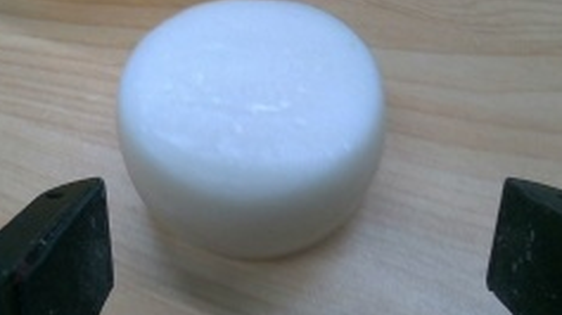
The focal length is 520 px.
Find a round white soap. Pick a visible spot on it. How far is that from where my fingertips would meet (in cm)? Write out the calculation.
Where the fingertips would meet: at (298, 219), depth ≈ 11.2 cm
Round white soap: at (252, 95), depth ≈ 11.6 cm
Forward = object depth − fingertip depth = 11.6 − 11.2 = 0.4 cm
Right of the fingertips ≈ -1.0 cm
Down from the fingertips ≈ -2.8 cm
Distance = √(forward² + right² + down²) = √(0.4² + (-1.0)² + (-2.8)²) = 3.0 cm
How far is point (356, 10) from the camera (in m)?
0.183
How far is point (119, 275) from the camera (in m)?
0.134
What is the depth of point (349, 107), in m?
0.115
